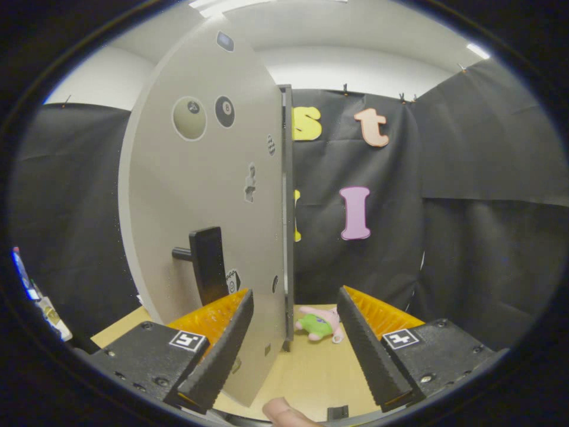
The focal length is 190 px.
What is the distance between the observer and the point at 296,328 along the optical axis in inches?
26.98

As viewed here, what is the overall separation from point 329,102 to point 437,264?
1.23m

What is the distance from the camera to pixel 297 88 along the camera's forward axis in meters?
0.95

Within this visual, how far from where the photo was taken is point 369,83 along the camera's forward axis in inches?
35.81

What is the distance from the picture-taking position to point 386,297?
100.7cm

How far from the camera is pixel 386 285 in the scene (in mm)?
1003

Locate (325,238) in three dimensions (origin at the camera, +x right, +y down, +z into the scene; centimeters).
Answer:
(22.3, 15.6, 102.8)

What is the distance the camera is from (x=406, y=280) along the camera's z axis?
97.3 centimetres

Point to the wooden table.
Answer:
[313, 380]

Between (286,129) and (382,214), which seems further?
(382,214)

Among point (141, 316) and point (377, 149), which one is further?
point (377, 149)

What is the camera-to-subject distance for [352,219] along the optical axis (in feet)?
3.27

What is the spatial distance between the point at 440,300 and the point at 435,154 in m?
0.94

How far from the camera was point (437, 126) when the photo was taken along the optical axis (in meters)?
0.70

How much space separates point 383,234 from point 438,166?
1.819 feet

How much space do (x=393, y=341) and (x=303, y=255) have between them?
1.01 meters

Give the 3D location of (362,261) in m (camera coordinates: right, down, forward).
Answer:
(0.443, 0.309, 1.013)

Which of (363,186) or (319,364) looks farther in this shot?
(363,186)
